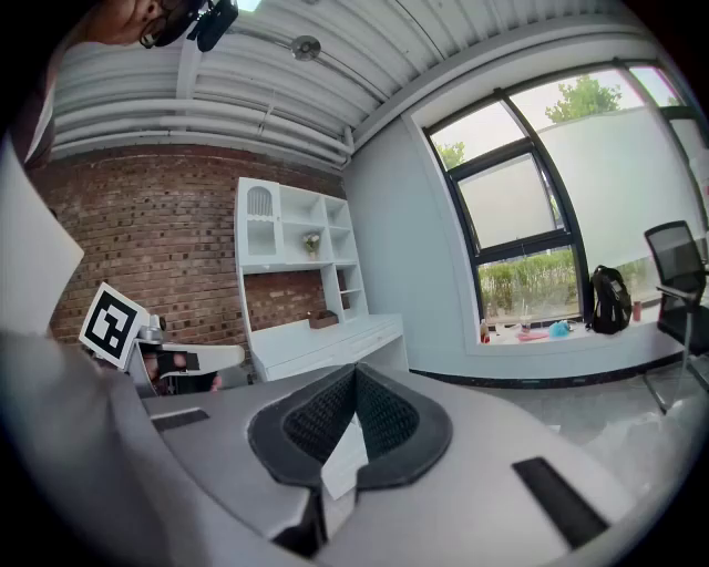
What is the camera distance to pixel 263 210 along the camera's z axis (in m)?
1.070

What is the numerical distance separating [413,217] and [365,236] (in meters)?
0.610

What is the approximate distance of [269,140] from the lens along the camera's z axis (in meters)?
1.250

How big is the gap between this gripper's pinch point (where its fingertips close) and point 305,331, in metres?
1.205

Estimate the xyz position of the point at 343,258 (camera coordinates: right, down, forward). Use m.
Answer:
(-0.124, -0.231, 1.681)

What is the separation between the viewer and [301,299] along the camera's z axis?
1.461 m

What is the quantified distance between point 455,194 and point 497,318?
1207 mm

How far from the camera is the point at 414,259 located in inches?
57.88

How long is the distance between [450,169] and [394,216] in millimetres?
750

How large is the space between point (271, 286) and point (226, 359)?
4.051 feet

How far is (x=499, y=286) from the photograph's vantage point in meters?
1.200

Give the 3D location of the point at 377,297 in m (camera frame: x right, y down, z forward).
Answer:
(0.228, 0.175, 1.809)

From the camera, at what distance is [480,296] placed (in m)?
1.282

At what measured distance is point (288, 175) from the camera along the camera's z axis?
156.0 cm

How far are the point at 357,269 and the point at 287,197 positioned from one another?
35.57 inches

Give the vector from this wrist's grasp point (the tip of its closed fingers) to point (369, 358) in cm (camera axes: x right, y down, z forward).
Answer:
(13.5, 69.8, 143.8)

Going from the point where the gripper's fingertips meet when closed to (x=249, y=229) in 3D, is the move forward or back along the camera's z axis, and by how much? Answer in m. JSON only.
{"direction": "forward", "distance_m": 0.935}

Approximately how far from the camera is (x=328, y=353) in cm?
81.4

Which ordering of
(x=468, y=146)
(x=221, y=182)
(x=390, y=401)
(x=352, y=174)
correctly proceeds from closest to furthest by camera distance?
(x=390, y=401), (x=221, y=182), (x=468, y=146), (x=352, y=174)

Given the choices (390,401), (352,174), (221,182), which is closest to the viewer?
(390,401)

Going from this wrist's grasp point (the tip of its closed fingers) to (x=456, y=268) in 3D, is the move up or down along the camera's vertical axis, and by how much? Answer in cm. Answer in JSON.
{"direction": "up", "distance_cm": 15.5}

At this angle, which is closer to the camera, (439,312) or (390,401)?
(390,401)

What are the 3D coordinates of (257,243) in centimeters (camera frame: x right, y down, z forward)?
(-73.8, -28.6, 113.2)

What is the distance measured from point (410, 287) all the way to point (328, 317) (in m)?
0.792

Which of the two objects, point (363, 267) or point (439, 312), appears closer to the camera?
point (439, 312)

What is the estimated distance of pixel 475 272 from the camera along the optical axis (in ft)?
4.286
